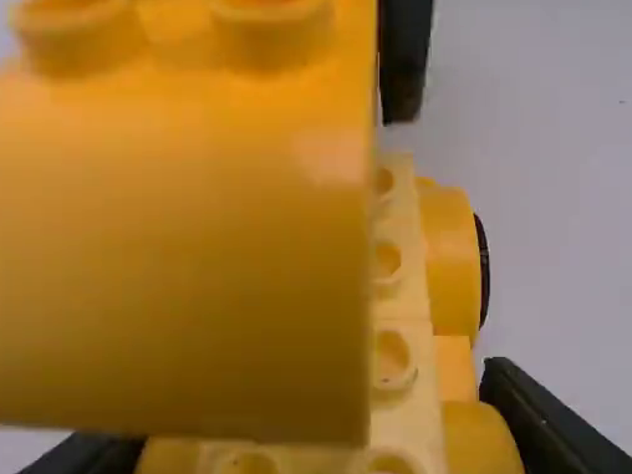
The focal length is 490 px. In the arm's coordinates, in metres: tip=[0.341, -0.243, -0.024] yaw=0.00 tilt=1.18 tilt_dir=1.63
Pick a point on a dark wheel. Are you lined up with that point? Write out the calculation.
Dark wheel: at (483, 269)
Going straight down, the gripper lands at: (334, 387)
Gap right in the picture: about 0.031 m
Gap up in the picture: about 0.018 m
Picture right, in the arm's axes = (cos(yaw), sin(yaw)) = (cos(0.00), sin(0.00)) = (1.000, 0.000)
Picture up, in the arm's axes = (-sin(yaw), cos(yaw)) = (0.000, 1.000)
Move = gap right * picture right + gap up * picture up = 0.031 * (1.000, 0.000) + 0.018 * (0.000, 1.000) = (0.031, 0.018) m
New position = tip + move = (0.341, -0.243) + (0.031, 0.018) = (0.372, -0.225) m
Distance to move = sqrt(0.031^2 + 0.018^2) = 0.036 m
Lined up (within 0.02 m)? 0.036 >= 0.02, so no
